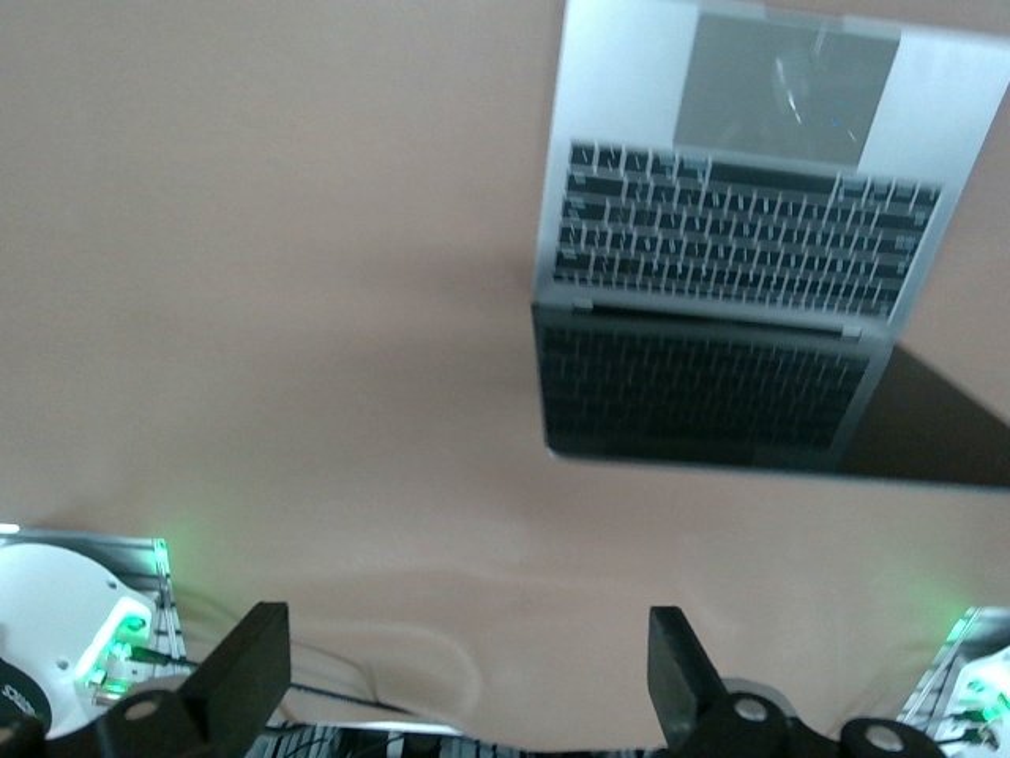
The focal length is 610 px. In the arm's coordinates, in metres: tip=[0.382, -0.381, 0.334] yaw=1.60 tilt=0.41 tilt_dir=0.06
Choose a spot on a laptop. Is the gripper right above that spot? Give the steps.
Laptop: at (759, 165)
Spot straight below the gripper: (487, 253)
Error right in the picture ≈ 0.196 m
Error up in the picture ≈ 0.060 m
Picture right, in the arm's axes = (cos(yaw), sin(yaw)) = (cos(1.60), sin(1.60)) = (-0.029, 1.000)
Picture up, in the arm's axes = (-sin(yaw), cos(yaw)) = (-1.000, -0.029)
Move = error right × picture right + error up × picture up = 0.196 × (-0.029, 1.000) + 0.060 × (-1.000, -0.029) = (-0.066, 0.194) m
New position = tip + move = (0.382, -0.381) + (-0.066, 0.194) = (0.316, -0.187) m
Distance to move = √((-0.066)² + 0.194²) = 0.205 m
Lined up (within 0.02 m)? 0.205 ≥ 0.02, so no
